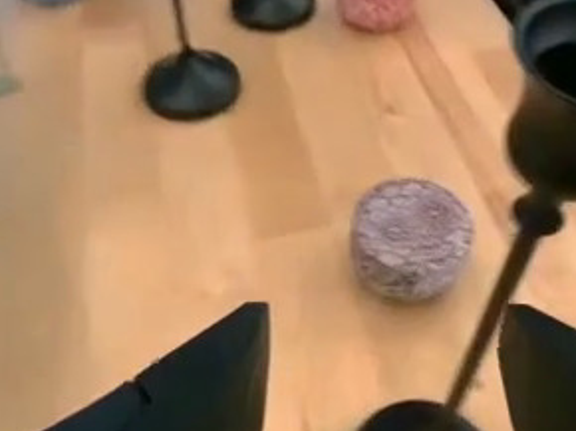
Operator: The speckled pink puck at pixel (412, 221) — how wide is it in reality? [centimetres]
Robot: about 6.1 cm
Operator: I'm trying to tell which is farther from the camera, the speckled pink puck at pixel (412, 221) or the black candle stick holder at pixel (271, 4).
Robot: the black candle stick holder
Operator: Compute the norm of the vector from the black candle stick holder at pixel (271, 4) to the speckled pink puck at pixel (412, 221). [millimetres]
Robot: about 254 mm
